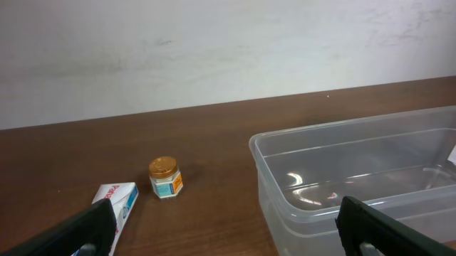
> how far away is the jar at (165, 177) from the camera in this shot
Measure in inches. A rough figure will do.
approx. 13 inches
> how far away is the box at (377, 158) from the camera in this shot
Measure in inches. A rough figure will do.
approx. 13 inches
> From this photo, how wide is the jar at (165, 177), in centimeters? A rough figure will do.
approx. 4 centimeters
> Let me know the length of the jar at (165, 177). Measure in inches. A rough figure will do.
approx. 2 inches
